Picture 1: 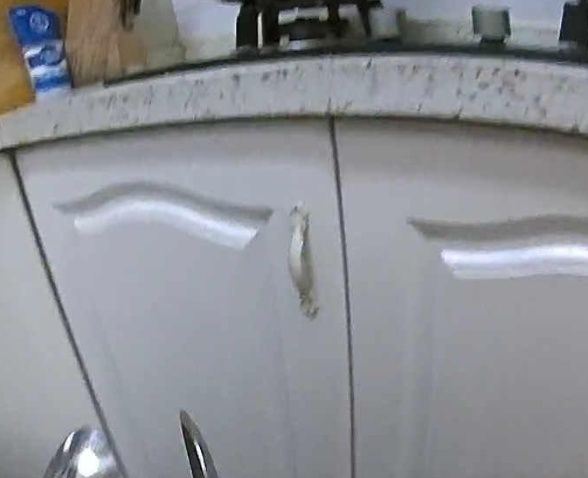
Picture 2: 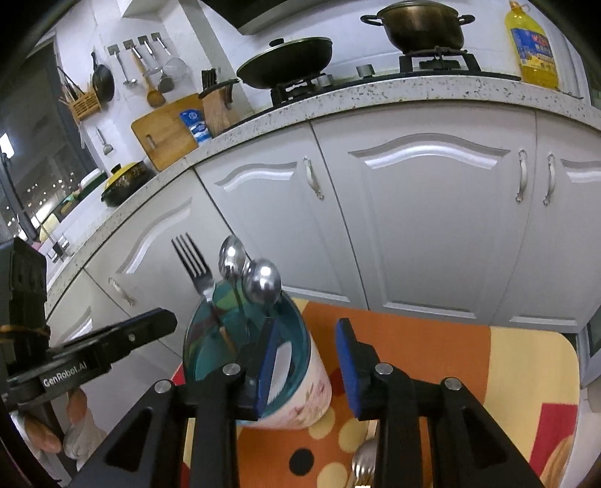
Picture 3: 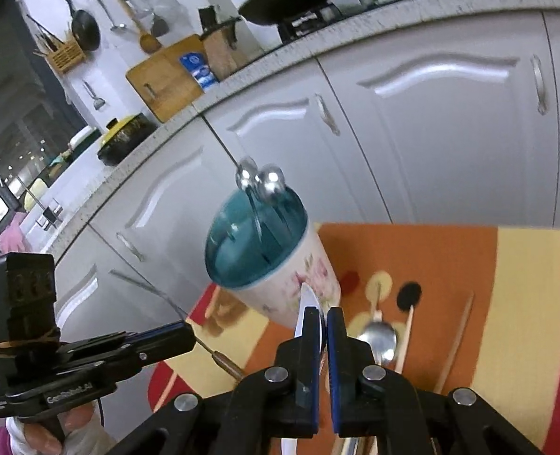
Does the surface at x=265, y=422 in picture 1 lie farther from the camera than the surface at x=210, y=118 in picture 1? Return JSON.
{"value": true}
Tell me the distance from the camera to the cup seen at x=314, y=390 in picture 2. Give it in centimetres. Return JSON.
{"value_cm": 17.0}
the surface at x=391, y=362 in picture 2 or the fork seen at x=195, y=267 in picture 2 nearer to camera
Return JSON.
{"value": "fork seen at x=195, y=267 in picture 2"}
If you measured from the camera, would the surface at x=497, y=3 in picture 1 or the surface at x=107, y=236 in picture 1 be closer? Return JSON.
{"value": "surface at x=107, y=236 in picture 1"}
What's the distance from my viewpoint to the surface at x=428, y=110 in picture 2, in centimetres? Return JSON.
{"value_cm": 27.7}
